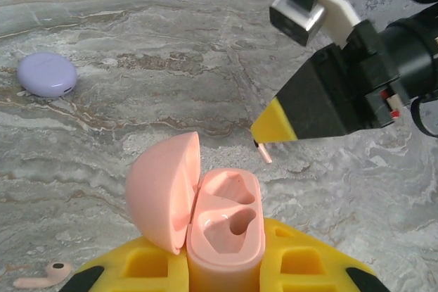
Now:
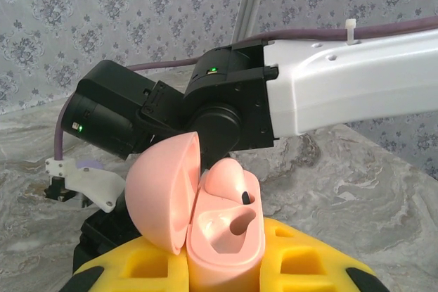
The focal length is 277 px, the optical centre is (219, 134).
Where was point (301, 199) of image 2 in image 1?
[332, 157]
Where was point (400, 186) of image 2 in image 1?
[428, 158]
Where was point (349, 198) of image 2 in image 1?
[381, 163]
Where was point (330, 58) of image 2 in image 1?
out of view
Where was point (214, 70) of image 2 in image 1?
moved
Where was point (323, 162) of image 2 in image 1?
hidden
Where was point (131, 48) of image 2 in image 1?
out of view
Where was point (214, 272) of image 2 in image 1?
moved
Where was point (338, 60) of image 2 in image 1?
out of view
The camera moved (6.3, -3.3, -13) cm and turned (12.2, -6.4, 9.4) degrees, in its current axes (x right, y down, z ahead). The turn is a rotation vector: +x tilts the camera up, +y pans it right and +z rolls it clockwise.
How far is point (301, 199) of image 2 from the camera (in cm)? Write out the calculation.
In image 1: (332, 157)
Lens distortion: small
With the camera's turn undone = (332, 157) rotated by (-12.2, 6.4, -9.4) degrees = (382, 198)
Shift in x = 382 - 301 = 81 px
Pixels from centre = 382 - 219 = 163 px
Depth = (focal length * move right - pixels from centre * move ahead) / shift = (277 * 6.3 - 163 * (-13)) / 81 = (1745.1 - (-2119)) / 81 = 3864.1 / 81 = 47.7 cm
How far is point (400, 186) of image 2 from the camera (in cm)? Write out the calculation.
In image 1: (428, 158)
Lens distortion: small
With the camera's turn undone = (428, 158) rotated by (-12.2, 6.4, -9.4) degrees = (495, 182)
Shift in x = 495 - 400 = 95 px
Pixels from centre = 495 - 219 = 276 px
Depth = (focal length * move right - pixels from centre * move ahead) / shift = (277 * 6.3 - 276 * (-13)) / 95 = (1745.1 - (-3588)) / 95 = 5333.1 / 95 = 56.1 cm
